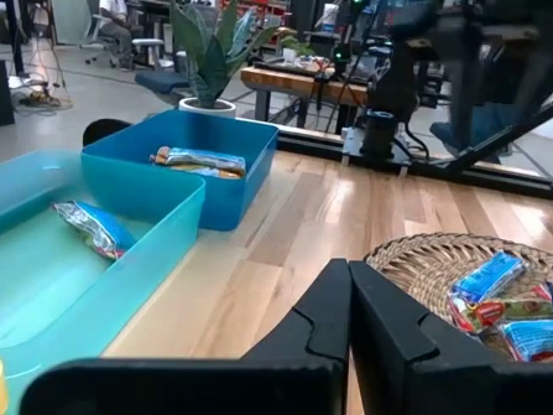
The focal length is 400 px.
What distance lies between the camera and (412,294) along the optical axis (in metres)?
0.376

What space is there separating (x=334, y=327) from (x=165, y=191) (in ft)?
1.318

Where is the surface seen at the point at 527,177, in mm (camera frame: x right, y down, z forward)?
(493, -59, 737)

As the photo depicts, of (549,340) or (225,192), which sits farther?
(225,192)

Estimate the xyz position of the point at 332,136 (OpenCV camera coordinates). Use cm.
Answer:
(11.9, -14.9, 84.0)

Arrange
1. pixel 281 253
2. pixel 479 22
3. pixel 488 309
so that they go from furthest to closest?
pixel 281 253 > pixel 488 309 > pixel 479 22

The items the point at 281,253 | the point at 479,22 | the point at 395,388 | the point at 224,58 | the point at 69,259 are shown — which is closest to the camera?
the point at 395,388

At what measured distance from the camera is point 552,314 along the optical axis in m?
0.349

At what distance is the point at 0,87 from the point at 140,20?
5.894ft

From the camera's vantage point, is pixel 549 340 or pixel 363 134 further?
pixel 363 134

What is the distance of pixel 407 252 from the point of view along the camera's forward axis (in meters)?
0.449

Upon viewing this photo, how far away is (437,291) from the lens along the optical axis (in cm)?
38.2

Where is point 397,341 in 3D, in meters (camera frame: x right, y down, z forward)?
(0.019, 0.021, 0.061)

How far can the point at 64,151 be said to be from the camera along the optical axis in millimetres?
457

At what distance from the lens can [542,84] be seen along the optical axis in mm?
256

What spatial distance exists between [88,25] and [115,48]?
0.332 meters

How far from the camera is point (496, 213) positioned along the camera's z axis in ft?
1.993

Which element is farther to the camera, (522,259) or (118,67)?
(118,67)

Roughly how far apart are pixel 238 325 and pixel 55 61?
4609 millimetres

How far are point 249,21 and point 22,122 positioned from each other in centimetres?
289.4

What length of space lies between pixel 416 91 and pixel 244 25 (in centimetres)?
31.4

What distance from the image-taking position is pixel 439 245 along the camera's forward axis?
0.470m

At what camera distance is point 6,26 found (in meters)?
3.919
